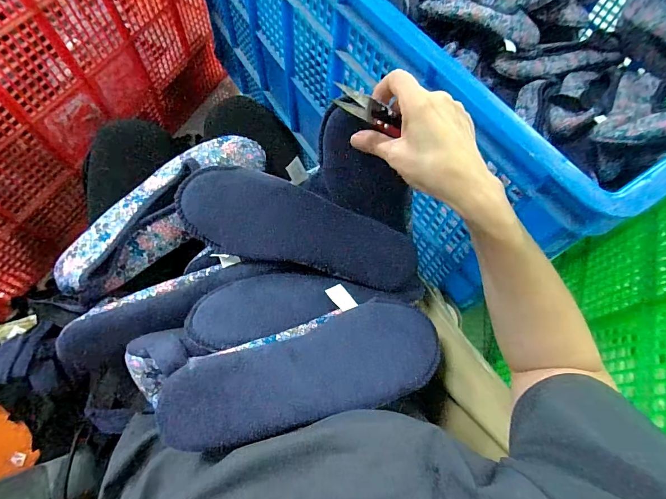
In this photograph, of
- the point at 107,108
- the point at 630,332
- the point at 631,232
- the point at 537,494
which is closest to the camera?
the point at 537,494

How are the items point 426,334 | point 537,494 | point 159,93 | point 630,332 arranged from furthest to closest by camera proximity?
1. point 159,93
2. point 630,332
3. point 426,334
4. point 537,494

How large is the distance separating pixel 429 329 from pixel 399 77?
247 mm

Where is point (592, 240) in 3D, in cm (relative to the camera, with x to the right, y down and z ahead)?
(47.6, -1.7, 66.6)

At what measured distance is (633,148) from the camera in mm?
601

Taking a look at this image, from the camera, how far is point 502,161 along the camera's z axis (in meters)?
0.343

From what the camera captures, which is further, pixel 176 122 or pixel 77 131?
pixel 176 122

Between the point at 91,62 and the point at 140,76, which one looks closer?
the point at 91,62

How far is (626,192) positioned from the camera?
0.948 ft

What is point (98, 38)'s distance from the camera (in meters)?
0.758

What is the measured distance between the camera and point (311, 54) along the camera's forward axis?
0.566 meters

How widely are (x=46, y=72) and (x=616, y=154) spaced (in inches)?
41.73

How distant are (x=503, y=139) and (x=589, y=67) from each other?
0.659 meters

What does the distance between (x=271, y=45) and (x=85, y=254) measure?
521mm

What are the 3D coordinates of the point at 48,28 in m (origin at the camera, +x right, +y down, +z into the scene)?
(-0.526, -0.409, 0.662)

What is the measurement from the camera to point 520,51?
0.757m

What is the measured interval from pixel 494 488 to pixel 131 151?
1.044 m

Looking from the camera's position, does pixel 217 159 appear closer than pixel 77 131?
Yes

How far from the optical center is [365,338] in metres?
0.346

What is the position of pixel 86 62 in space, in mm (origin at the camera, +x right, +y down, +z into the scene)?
(-520, -396, 758)

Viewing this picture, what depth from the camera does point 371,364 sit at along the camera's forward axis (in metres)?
0.332

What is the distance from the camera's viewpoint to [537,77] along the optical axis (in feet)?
2.491

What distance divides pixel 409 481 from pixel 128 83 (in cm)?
99.5
